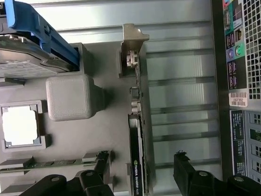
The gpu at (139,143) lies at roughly 0.18 metres from the camera.
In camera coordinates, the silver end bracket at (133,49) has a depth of 0.17 metres.
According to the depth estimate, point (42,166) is 0.23 metres from the camera.
